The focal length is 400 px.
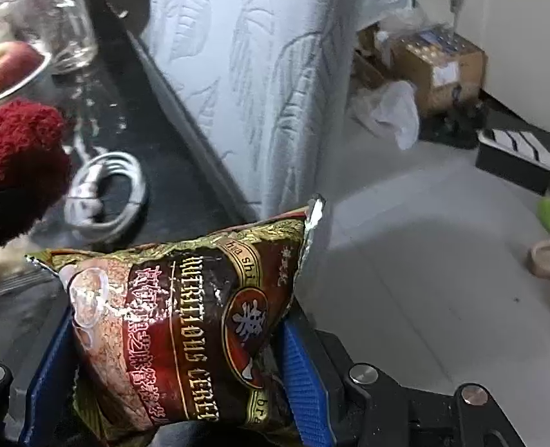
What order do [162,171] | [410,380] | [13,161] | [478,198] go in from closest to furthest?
[13,161] → [162,171] → [410,380] → [478,198]

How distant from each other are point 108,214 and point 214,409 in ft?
0.592

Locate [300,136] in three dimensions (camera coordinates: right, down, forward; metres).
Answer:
(0.024, -0.076, 0.344)

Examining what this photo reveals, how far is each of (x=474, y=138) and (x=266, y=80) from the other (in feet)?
3.877

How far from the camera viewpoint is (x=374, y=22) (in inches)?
56.73

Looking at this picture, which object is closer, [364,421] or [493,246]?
[364,421]

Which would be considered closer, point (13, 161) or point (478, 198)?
point (13, 161)

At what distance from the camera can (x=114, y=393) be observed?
3.46 inches

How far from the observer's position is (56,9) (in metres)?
0.322

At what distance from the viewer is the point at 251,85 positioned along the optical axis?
1.232 feet

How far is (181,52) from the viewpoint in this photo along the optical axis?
485mm

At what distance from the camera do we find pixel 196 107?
0.472 metres

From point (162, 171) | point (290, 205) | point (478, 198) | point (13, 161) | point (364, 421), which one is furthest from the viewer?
point (478, 198)

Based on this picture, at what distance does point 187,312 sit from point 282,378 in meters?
0.034

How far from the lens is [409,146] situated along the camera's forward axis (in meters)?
1.322

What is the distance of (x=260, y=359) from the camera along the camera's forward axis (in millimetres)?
101

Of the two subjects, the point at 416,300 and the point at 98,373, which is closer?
the point at 98,373

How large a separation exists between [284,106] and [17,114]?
23.9cm

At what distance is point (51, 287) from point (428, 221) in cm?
109.2

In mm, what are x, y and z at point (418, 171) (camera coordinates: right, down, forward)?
(479, -158, 1245)

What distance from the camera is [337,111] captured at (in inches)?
13.42

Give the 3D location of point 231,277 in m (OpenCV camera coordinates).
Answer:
(-0.010, 0.013, 0.096)
